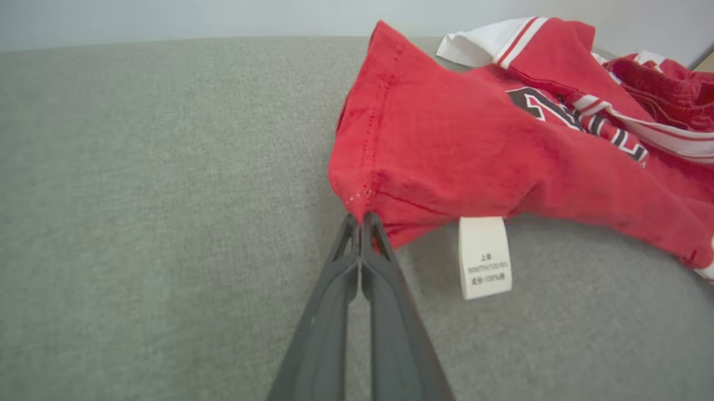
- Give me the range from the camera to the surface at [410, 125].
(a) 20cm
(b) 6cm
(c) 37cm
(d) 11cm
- d
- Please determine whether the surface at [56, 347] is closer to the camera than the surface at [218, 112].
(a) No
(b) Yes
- b
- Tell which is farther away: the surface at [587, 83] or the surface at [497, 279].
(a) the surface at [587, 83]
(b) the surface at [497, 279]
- a
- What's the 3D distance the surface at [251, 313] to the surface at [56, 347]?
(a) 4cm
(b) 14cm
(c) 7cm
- c
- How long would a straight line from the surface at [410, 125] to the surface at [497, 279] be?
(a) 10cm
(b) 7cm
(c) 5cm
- b
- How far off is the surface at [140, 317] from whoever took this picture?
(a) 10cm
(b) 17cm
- a
